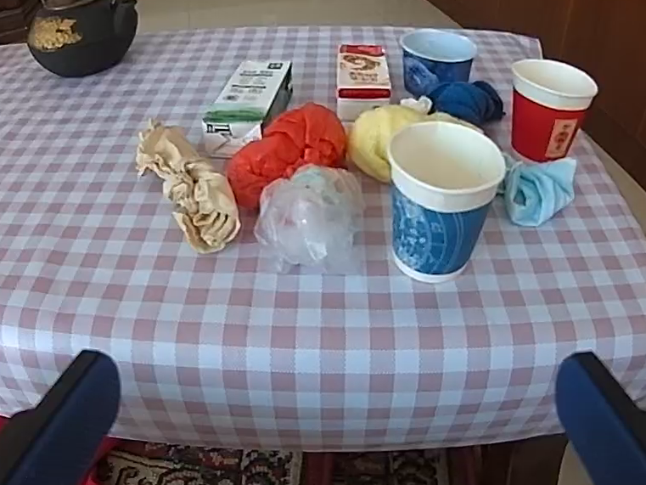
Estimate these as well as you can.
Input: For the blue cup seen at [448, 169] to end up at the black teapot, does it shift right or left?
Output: left
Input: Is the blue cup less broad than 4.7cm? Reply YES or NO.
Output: NO
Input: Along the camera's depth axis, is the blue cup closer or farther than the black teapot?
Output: closer
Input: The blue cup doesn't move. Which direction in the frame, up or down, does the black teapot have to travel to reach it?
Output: down
